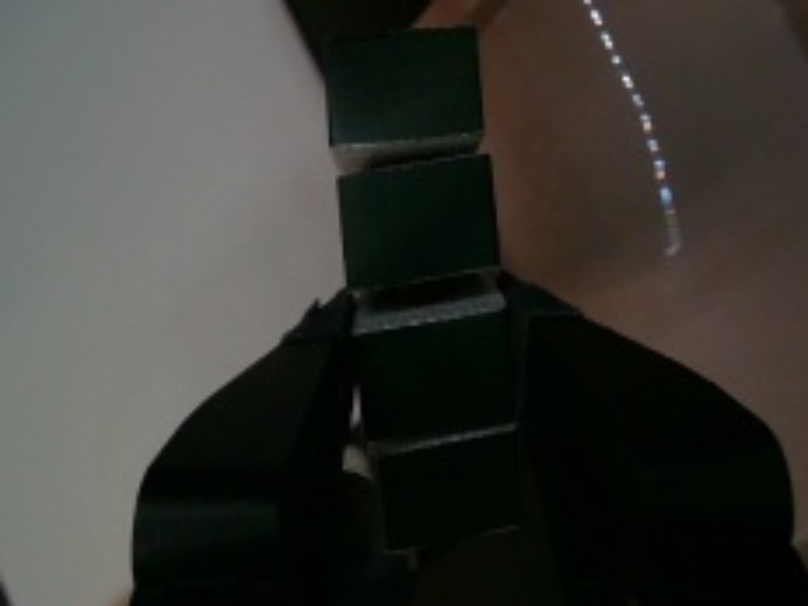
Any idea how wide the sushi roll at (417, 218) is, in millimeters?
around 33 millimeters
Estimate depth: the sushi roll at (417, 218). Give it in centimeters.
around 11.9 centimeters
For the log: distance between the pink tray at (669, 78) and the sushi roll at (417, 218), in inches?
around 5.5 inches
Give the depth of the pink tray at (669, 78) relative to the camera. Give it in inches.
around 8.2 inches
